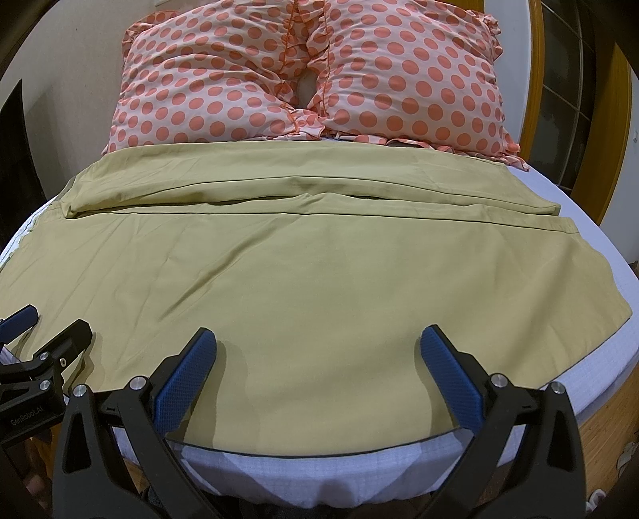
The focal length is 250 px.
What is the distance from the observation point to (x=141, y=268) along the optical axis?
6.03 inches

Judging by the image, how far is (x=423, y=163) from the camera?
0.956 ft

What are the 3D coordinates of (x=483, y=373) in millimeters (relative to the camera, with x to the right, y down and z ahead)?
(58, 40, 66)

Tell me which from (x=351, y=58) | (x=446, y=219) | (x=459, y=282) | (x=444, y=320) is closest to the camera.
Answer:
(x=444, y=320)

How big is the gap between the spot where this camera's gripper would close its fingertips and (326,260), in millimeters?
48

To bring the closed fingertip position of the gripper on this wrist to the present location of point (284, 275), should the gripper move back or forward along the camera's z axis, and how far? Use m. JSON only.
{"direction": "forward", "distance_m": 0.022}

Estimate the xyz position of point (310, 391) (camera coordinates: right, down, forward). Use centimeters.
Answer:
(-0.4, 5.8, 9.8)

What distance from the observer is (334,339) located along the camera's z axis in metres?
0.118

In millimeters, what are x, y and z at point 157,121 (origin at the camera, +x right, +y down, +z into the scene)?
(-304, -261, 337)

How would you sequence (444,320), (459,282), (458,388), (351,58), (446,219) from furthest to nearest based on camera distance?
(351,58) > (446,219) > (459,282) > (444,320) > (458,388)

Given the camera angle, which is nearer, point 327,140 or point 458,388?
point 458,388

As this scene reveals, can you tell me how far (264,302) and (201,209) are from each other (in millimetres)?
131

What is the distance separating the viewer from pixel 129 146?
341 mm

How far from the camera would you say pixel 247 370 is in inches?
4.12

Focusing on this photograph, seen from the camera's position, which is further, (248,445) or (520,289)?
(520,289)

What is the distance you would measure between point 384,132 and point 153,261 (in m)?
0.378

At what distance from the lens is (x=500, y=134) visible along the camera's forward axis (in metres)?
0.343

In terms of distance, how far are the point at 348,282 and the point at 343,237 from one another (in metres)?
0.043

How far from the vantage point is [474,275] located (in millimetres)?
147

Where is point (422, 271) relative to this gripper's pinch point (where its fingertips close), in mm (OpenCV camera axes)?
(67, -29, 22)

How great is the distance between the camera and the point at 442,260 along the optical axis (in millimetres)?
159

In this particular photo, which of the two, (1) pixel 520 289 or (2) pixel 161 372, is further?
(1) pixel 520 289

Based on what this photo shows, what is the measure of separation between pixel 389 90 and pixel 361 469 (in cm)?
44.5

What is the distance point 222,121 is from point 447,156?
37.7cm

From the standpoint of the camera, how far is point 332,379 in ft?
0.335

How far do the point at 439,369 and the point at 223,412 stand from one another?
0.095 m

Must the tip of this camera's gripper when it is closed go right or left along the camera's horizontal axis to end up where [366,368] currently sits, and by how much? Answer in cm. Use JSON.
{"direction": "right", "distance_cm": 2.1}
